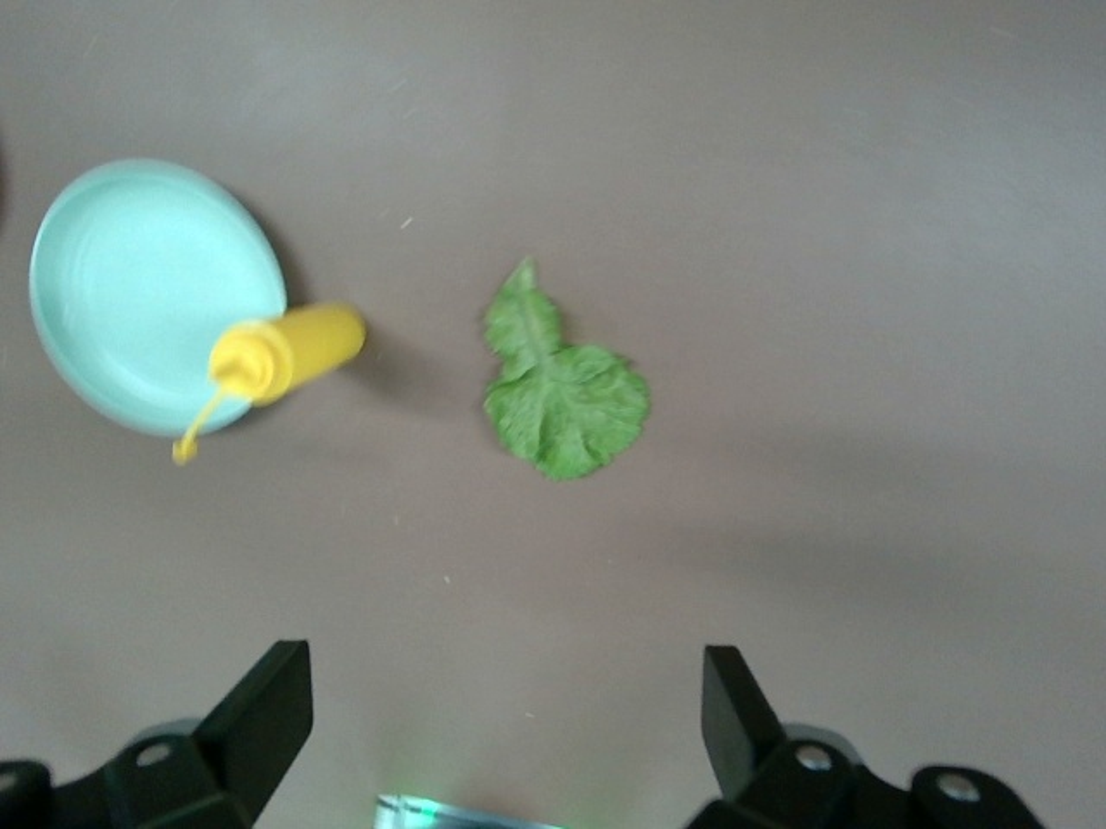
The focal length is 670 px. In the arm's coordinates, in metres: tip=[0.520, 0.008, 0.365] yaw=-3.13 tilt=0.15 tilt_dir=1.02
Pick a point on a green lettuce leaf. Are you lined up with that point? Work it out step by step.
Green lettuce leaf: at (565, 406)
Where the gripper would land: (574, 384)
Offset right in the picture ~ -0.007 m
Offset up in the picture ~ -0.019 m
Picture right, in the arm's axes = (cos(yaw), sin(yaw)) = (cos(-3.13), sin(-3.13)) = (-1.000, -0.012)
Picture up, in the arm's axes = (-sin(yaw), cos(yaw)) = (0.012, -1.000)
Move = offset right * picture right + offset up * picture up = -0.007 * (-1.000, -0.012) + (-0.019) * (0.012, -1.000) = (0.007, 0.019) m
Goal = tip + move = (0.520, 0.008) + (0.007, 0.019) = (0.527, 0.027) m
Length of the move = sqrt(0.007**2 + 0.019**2) = 0.02025 m
Lined up (within 0.02 m)? 0.02025 >= 0.02, so no
